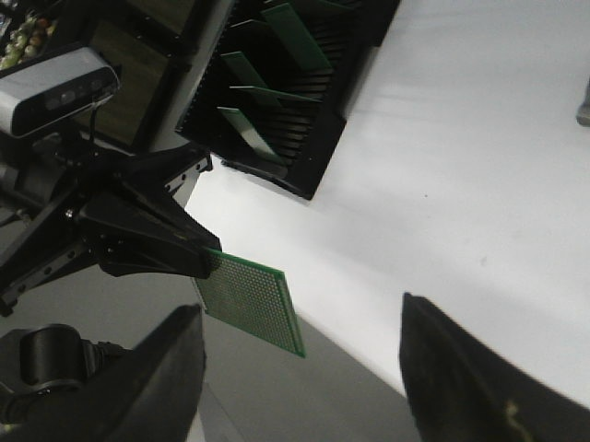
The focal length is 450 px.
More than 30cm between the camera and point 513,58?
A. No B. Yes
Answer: B
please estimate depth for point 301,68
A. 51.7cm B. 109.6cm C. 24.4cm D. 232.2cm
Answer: A
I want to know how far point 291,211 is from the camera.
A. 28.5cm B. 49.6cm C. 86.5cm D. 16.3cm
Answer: B
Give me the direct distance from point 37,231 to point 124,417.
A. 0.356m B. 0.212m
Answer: B
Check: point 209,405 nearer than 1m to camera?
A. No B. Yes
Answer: B
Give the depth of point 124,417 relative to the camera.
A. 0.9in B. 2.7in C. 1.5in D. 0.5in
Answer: B
